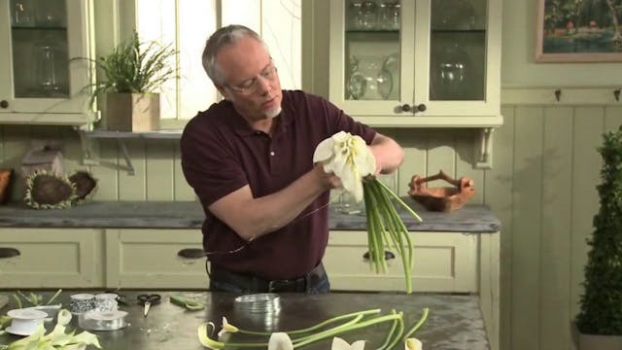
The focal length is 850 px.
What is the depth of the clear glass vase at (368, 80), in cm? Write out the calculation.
Opposite edges: (346, 77), (393, 77)
Real size: about 19.6 cm
Size in pixels = 393 - 346 = 47 px
Distance from the camera = focal length * real size / size in pixels = 850 * 19.6 / 47 = 354.5 cm
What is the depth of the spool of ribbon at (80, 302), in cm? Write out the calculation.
Opposite edges: (69, 304), (95, 304)
Real size: about 5.9 cm
Size in pixels = 95 - 69 = 26 px
Distance from the camera = focal length * real size / size in pixels = 850 * 5.9 / 26 = 192.9 cm
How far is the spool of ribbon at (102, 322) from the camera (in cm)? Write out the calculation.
Opposite edges: (78, 320), (126, 320)
Real size: about 10.6 cm
Size in pixels = 126 - 78 = 48 px
Distance from the camera = focal length * real size / size in pixels = 850 * 10.6 / 48 = 187.7 cm
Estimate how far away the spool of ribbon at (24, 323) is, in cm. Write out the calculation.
Opposite edges: (6, 314), (47, 314)
Real size: about 8.7 cm
Size in pixels = 47 - 6 = 41 px
Distance from the camera = focal length * real size / size in pixels = 850 * 8.7 / 41 = 180.4 cm
